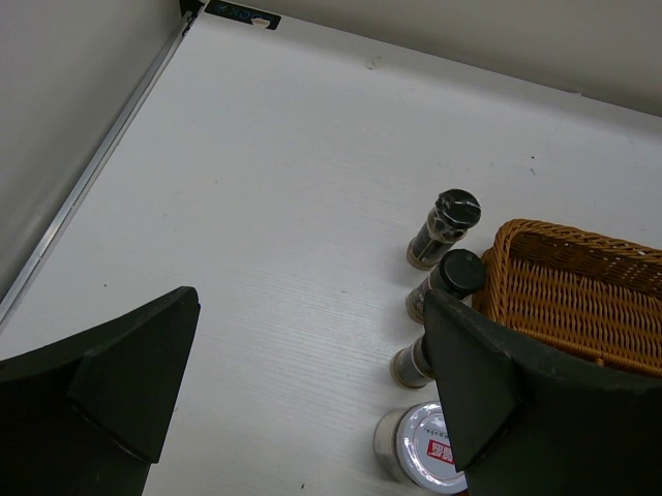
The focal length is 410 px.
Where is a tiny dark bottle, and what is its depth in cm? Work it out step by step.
Position in the image: (453, 216)
Opposite edges: (428, 216), (455, 242)
Apparent size = sqrt((455 - 428)^2 + (242 - 216)^2) = 37 px
Physical size ≈ 3.5 cm
Distance = focal length * physical size / apparent size = 410 * 3.5 / 37 = 38.8 cm
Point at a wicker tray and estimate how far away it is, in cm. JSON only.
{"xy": [571, 288], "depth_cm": 44.8}
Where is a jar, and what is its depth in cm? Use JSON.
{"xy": [410, 441], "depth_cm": 28.5}
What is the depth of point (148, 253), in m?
0.43
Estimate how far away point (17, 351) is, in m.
0.37
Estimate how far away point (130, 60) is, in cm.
55.6
